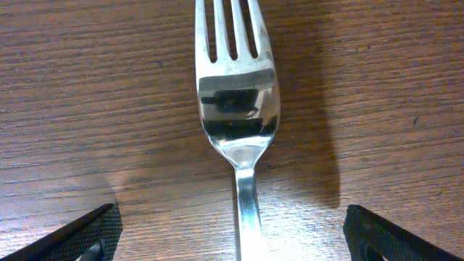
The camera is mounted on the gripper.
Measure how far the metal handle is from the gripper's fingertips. The Euclidean distance from the gripper fingertips to the metal handle is 0.8 in.
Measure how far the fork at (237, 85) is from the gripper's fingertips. The Euclidean distance from the gripper fingertips to the fork is 2.1 in.
